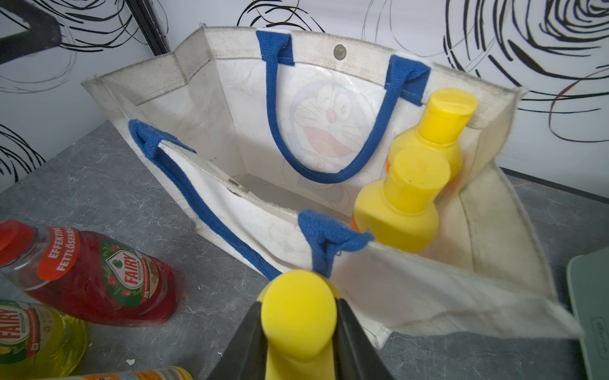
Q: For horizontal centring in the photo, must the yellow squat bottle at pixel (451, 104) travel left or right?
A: left
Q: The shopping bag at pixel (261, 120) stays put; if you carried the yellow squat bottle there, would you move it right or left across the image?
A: left
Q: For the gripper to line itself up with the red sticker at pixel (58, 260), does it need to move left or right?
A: left
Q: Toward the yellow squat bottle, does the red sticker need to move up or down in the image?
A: up
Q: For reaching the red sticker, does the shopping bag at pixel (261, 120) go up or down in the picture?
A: down
